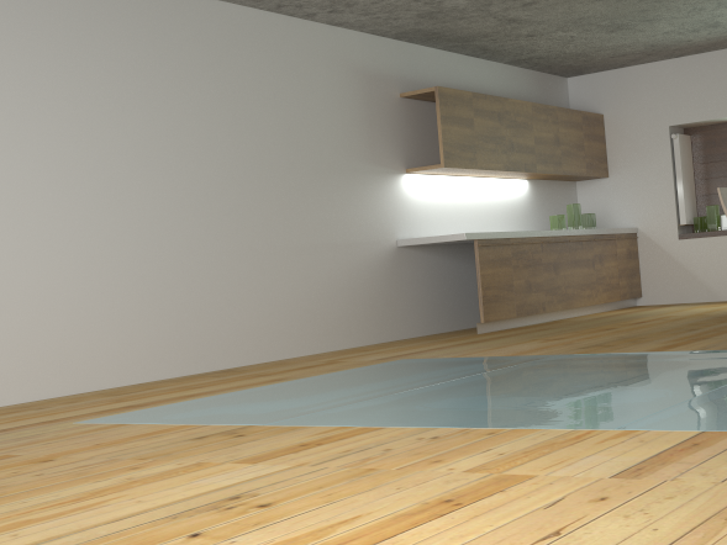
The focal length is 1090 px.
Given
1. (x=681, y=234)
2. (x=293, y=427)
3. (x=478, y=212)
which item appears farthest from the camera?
(x=681, y=234)

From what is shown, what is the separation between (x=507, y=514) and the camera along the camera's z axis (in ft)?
7.51

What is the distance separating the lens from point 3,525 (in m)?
2.71

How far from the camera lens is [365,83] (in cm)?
861

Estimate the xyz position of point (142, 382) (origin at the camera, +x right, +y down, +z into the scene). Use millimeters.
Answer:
(-1310, 657, 6673)

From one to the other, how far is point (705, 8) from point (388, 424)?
236 inches

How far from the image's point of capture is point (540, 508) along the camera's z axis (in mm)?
2316

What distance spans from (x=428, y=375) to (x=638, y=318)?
12.5ft

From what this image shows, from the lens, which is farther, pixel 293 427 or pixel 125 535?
pixel 293 427

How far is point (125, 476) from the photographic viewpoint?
3.27 m

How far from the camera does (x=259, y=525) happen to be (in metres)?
2.42

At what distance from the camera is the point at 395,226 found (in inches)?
346

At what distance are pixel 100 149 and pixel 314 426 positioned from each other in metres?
3.15

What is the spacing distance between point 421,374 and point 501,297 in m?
3.28

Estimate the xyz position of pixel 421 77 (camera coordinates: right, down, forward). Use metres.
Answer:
(0.49, -1.66, 9.23)

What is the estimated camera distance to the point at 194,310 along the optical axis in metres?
7.04

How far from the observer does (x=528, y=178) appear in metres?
10.5

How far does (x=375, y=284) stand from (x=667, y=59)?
14.0ft

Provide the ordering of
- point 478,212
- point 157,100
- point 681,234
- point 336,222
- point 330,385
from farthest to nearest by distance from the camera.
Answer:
point 681,234, point 478,212, point 336,222, point 157,100, point 330,385

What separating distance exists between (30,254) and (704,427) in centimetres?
412

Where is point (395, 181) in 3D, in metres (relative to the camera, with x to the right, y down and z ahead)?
(0.26, -0.73, 8.83)

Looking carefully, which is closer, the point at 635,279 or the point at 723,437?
the point at 723,437

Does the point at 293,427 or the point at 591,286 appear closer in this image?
the point at 293,427
